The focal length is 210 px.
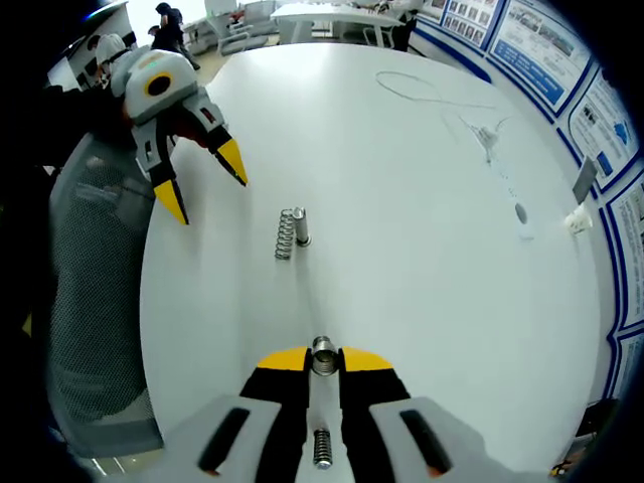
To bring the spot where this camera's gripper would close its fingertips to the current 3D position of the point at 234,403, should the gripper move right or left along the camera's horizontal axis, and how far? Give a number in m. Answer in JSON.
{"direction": "left", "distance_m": 0.033}

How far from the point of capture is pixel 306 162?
25.4 centimetres

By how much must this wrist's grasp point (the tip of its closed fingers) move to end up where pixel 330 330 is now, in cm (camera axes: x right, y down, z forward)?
(0.1, 1.5, 6.5)

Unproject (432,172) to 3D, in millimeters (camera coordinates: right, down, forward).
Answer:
(152, -109, 261)

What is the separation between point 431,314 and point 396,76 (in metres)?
0.523

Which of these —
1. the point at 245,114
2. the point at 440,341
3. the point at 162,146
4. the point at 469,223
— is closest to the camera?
the point at 162,146

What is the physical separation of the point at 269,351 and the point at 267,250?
0.103 metres

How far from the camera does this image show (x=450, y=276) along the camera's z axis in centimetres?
21.2

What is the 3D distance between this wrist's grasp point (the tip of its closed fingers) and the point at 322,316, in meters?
0.069

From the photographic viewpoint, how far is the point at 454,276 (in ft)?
0.697

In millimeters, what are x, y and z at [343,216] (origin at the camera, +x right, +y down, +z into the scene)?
(20, -35, 230)

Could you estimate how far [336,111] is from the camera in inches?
11.66

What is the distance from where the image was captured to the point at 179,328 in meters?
0.180

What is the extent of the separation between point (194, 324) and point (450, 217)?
0.327 m

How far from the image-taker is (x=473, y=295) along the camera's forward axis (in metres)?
0.206

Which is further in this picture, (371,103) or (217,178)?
(371,103)

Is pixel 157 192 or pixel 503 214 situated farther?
pixel 503 214

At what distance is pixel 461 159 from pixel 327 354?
0.350 m

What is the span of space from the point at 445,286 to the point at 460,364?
96 mm

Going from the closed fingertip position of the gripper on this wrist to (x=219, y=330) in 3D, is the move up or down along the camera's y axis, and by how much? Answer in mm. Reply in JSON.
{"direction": "down", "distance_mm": 21}

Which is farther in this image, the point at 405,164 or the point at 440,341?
the point at 405,164

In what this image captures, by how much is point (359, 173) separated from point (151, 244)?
0.289 meters

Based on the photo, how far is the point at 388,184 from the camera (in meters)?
0.248

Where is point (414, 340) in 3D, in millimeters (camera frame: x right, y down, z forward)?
(90, 93, 188)

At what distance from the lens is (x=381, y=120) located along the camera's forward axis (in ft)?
0.965

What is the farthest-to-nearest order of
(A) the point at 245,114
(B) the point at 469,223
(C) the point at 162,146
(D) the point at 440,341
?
(A) the point at 245,114 → (B) the point at 469,223 → (D) the point at 440,341 → (C) the point at 162,146

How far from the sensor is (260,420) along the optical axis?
0.146 feet
